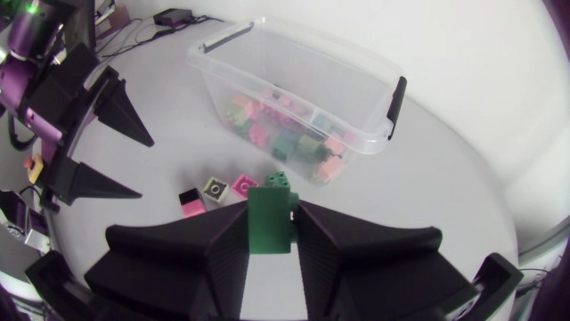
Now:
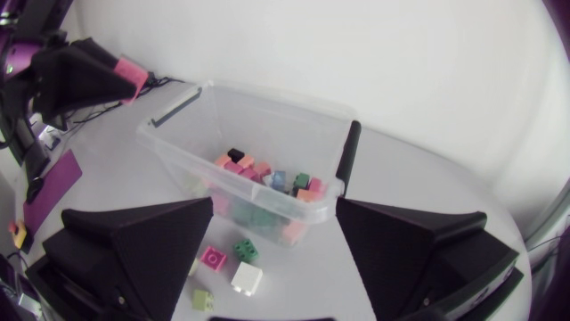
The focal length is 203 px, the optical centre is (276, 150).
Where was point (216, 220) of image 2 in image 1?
[252, 151]
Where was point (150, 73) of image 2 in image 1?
[187, 10]
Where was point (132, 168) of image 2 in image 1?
[166, 97]
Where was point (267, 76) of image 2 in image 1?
[313, 25]
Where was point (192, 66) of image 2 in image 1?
[235, 7]
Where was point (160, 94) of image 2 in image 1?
[200, 30]
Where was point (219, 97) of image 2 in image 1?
[270, 34]
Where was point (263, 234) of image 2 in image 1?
[297, 170]
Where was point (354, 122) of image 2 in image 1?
[401, 77]
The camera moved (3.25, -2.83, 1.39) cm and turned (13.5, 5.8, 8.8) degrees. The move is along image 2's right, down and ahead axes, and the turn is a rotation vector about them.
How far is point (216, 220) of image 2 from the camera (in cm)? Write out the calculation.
Match in image 1: (252, 151)
Lens distortion: too large to triangulate
Estimated depth ≈ 33.5 cm
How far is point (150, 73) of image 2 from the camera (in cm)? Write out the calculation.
Match in image 1: (187, 10)
Lens distortion: too large to triangulate
Estimated depth ≈ 79.5 cm
